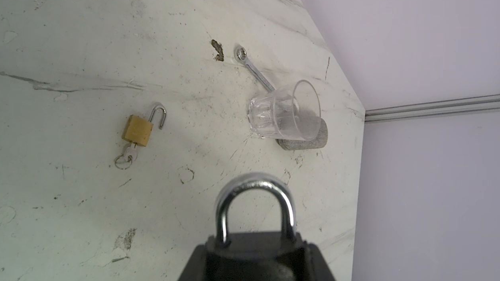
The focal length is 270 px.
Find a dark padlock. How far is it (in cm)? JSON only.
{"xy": [254, 271], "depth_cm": 8.5}
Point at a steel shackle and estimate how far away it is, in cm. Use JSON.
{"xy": [265, 181], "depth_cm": 9.7}
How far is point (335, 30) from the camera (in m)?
0.681
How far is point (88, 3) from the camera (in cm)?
26.3
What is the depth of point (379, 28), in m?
0.643
